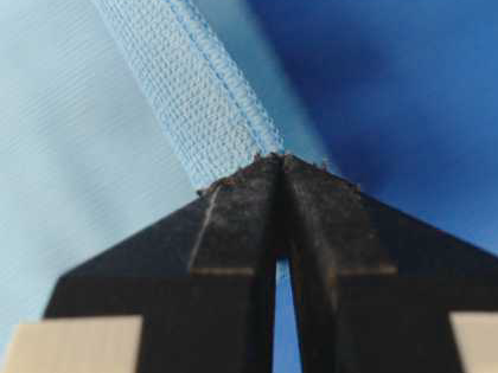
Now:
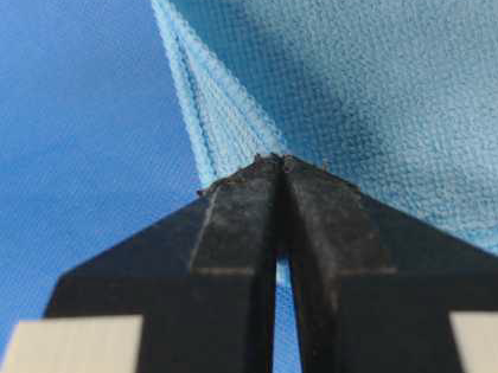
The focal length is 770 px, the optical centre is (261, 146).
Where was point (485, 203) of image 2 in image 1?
out of view
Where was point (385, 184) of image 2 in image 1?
out of view
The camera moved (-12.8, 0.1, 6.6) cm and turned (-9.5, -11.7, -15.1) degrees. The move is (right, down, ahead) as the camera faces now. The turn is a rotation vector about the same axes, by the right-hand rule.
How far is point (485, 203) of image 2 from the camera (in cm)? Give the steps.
Same point in image 1: out of view, so can't triangulate
Depth ≈ 17.3 cm
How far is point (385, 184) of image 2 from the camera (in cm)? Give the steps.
Same point in image 1: out of view, so can't triangulate
Depth ≈ 17.5 cm
